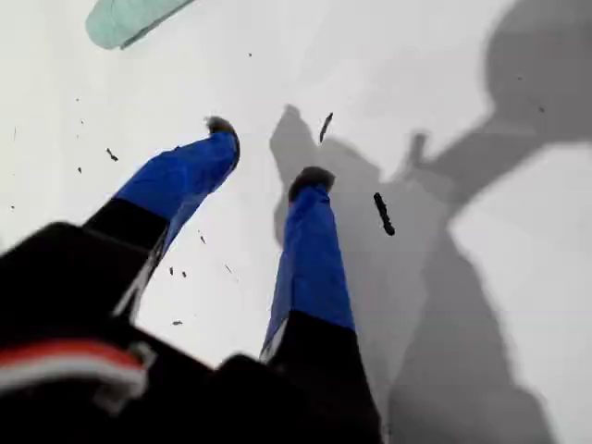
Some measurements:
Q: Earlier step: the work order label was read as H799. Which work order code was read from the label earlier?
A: H799
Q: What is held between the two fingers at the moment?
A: Nothing, the space between them is empty.
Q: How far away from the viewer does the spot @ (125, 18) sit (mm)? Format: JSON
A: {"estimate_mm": 220}
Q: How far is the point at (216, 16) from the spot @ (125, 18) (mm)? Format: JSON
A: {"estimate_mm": 46}
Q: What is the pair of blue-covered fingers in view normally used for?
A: They are used for grasping and picking things up.
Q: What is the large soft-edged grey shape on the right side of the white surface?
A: It is a shadow cast on the surface.
